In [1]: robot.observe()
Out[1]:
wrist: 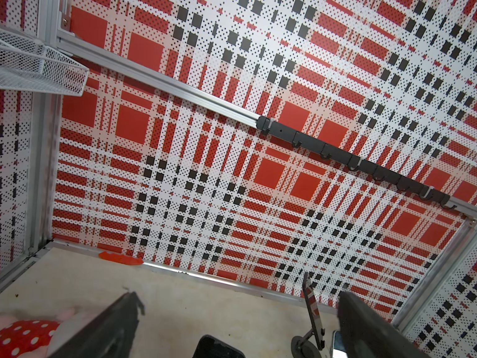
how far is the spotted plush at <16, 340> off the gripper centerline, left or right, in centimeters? 31.7 cm left.
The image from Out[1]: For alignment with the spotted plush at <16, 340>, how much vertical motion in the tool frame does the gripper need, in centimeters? 23.4 cm down.
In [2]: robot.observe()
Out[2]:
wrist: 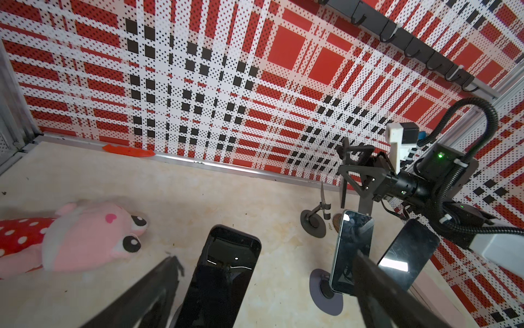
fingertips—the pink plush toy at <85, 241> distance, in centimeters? ~29.5 cm.
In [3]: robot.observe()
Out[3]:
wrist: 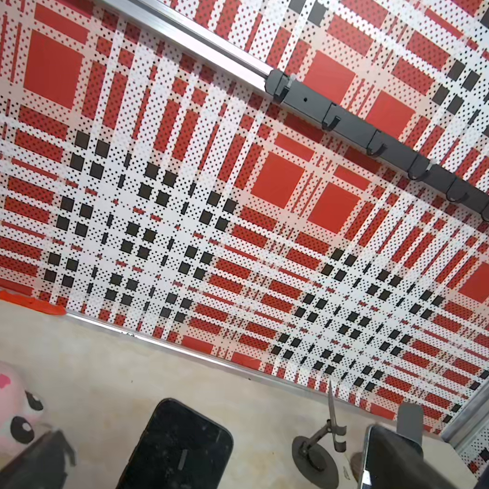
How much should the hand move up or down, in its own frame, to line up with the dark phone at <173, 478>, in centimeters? 16.3 cm down.
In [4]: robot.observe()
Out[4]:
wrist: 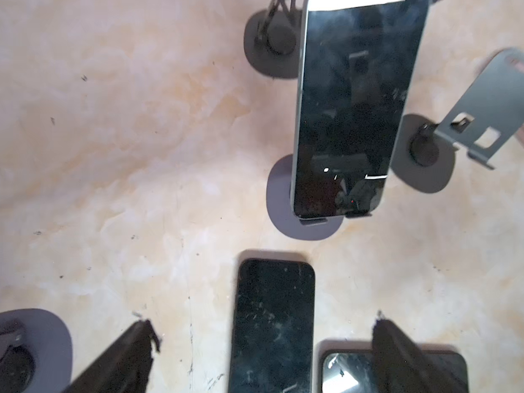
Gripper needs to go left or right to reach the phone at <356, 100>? Right.
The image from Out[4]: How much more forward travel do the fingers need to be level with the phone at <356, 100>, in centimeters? ~11.5 cm.
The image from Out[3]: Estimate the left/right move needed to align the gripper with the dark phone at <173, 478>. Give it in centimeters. 3.2 cm left.
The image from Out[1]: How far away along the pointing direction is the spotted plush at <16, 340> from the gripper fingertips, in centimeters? ~11.9 cm.
